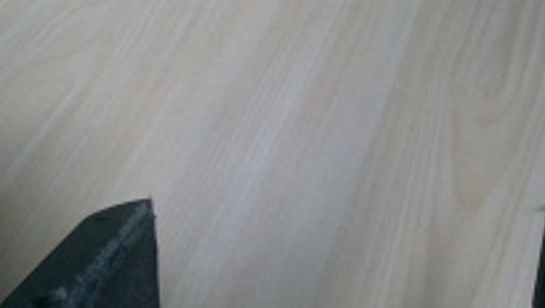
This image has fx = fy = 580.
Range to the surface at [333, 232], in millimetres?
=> 183 millimetres
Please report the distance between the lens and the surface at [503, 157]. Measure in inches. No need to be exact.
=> 8 inches
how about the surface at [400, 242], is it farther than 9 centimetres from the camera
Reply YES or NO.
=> YES
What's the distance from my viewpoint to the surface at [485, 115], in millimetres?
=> 205 millimetres
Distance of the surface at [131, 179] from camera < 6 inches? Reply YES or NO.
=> NO
